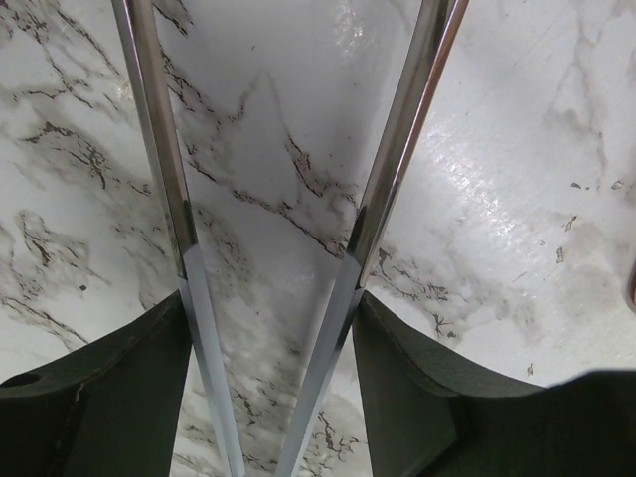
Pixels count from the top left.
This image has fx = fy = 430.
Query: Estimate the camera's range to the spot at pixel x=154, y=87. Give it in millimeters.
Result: 119
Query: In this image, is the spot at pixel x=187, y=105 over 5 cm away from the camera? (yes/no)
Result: yes
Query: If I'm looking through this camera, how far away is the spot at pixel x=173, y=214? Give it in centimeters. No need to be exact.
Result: 14
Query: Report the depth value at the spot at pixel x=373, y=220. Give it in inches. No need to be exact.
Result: 6
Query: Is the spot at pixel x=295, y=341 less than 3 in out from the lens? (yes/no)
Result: no
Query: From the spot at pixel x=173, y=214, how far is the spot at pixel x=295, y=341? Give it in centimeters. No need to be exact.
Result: 7
